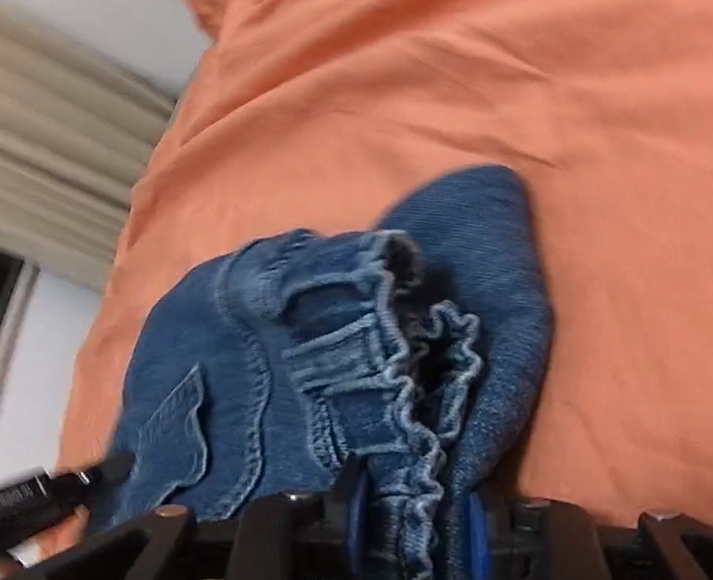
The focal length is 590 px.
I want to know how far the spot at (x=91, y=353) is from the camera.

Its depth is about 60.5 cm.

Does the spot at (x=64, y=176) appear deeper in the image than the spot at (x=431, y=76)?

Yep

What's the depth to the spot at (x=602, y=410)?

Its depth is about 12.2 cm.

Tell me the distance from the viewpoint to the spot at (x=457, y=491).

11.7 cm from the camera.

I want to know how far the spot at (x=64, y=176) is from the spot at (x=431, y=76).

roughly 135.6 cm

Which would the camera see as farther away: the spot at (x=206, y=166) or the spot at (x=13, y=220)?

It's the spot at (x=13, y=220).

